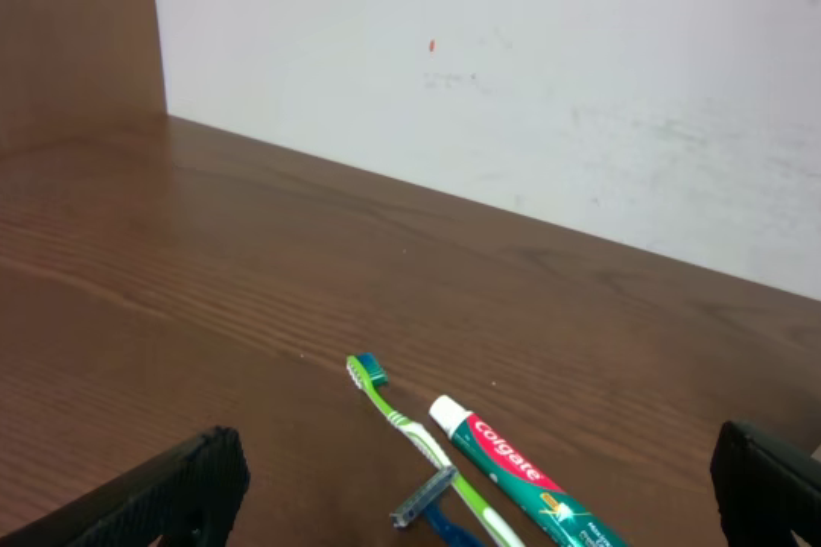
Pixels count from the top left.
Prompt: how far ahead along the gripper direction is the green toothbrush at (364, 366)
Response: 19.9 centimeters

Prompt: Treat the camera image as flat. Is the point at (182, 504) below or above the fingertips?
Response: below

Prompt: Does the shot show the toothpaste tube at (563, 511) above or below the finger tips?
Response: below

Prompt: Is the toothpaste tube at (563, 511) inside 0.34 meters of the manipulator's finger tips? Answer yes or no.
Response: yes

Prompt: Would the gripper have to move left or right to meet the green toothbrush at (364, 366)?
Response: left

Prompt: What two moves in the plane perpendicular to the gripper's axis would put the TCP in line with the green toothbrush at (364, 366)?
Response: left by 6.9 centimeters; down by 12.9 centimeters

